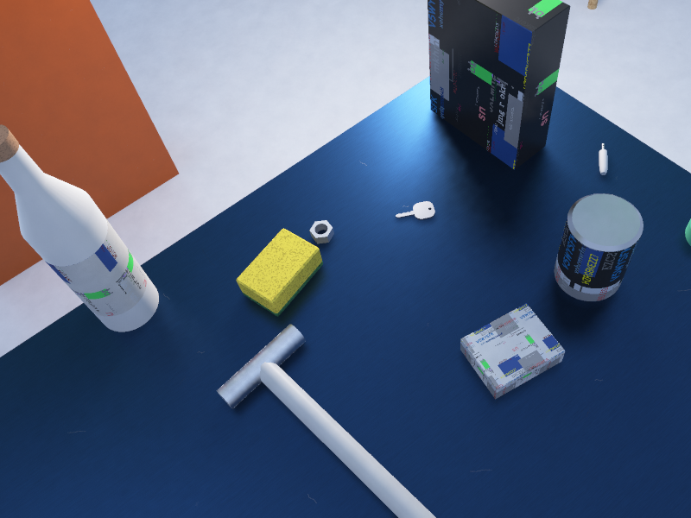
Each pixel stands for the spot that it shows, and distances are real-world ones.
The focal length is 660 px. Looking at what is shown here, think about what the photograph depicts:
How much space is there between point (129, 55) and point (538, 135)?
1.77 metres

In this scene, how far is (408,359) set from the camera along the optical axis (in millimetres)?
740

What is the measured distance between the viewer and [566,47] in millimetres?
1983

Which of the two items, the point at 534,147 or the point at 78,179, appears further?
the point at 78,179

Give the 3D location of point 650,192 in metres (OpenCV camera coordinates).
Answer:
(0.377, -0.082, 0.819)

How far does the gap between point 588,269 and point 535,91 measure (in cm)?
22.0

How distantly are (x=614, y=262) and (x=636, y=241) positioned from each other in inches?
1.21

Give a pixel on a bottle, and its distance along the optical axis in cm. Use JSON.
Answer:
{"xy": [77, 242], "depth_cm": 66.2}

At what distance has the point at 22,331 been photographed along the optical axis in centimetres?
167.8

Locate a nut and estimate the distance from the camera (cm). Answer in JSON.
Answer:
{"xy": [320, 227], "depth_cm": 84.8}

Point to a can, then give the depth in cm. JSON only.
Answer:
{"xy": [597, 246], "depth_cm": 66.3}

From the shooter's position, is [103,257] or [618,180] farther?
[618,180]

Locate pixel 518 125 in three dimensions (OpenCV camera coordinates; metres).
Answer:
(0.209, -0.161, 0.800)

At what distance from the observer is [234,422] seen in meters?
0.72

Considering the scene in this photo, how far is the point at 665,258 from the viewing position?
0.77 meters

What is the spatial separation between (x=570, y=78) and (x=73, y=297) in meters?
1.50

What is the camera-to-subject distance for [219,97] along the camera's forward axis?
205.8 centimetres

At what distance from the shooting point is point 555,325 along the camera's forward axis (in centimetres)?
74.0

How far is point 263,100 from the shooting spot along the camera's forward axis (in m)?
2.03

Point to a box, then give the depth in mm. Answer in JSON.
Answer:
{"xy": [511, 350], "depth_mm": 700}

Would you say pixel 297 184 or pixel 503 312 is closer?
pixel 503 312
